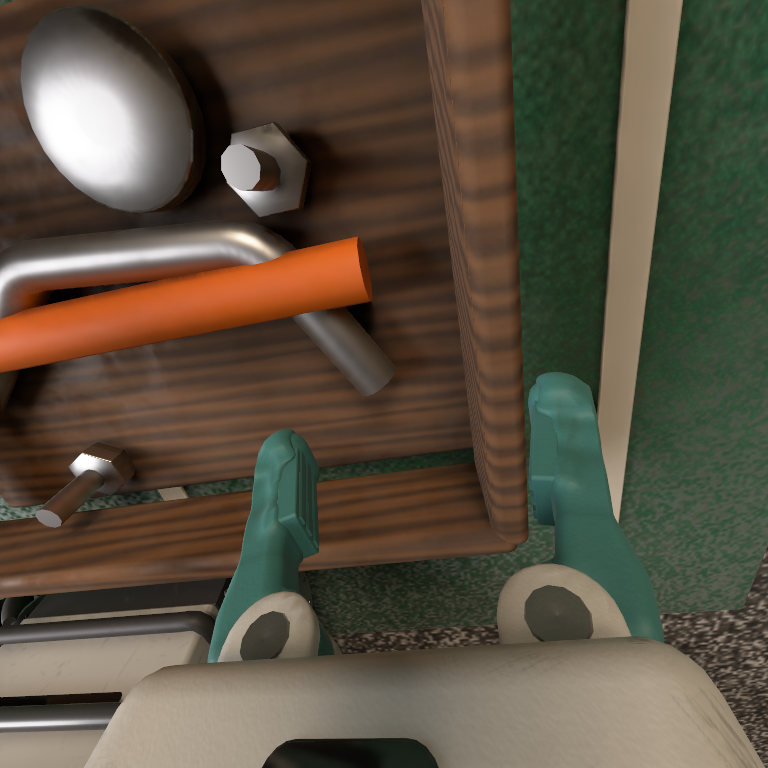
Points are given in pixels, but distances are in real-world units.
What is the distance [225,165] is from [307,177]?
0.058 m

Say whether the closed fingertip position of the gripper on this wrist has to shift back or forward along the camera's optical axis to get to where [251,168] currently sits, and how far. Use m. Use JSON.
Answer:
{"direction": "forward", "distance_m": 0.072}

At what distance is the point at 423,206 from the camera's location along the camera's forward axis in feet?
0.827

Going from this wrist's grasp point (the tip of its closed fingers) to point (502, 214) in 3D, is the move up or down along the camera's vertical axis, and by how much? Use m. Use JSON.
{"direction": "up", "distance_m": 0.087}

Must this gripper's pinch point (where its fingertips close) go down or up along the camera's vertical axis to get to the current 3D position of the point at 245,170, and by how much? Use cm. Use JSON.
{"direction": "up", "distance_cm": 13.0}

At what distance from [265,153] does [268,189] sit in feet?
0.062

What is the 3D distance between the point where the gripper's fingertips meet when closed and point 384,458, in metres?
0.243

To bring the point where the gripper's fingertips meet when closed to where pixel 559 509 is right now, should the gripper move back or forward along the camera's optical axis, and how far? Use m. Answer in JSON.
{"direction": "back", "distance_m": 0.049}

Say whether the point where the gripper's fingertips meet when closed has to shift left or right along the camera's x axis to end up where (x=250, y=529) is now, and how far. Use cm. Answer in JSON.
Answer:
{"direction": "left", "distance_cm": 4.5}

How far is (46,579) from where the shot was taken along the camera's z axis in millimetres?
295

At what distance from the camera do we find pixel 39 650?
37.3 centimetres

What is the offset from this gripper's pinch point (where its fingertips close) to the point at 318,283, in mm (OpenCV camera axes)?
(-53, -80, 111)

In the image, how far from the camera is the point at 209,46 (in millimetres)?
218

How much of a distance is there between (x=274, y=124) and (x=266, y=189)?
3.9cm

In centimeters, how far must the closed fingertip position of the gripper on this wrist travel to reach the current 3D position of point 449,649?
8.0

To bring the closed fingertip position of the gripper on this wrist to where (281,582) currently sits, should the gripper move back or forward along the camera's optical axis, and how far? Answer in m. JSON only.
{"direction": "back", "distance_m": 0.043}

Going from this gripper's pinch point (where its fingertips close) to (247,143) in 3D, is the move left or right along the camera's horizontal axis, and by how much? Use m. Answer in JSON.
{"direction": "left", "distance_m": 0.094}

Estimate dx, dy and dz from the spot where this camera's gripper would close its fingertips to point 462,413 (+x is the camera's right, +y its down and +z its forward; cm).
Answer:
(6.1, 1.2, 20.6)

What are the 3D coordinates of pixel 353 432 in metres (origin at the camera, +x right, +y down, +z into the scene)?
(-0.029, 0.046, 0.344)

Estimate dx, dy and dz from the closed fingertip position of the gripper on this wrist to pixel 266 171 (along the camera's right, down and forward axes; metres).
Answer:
(-0.077, -0.135, 0.082)
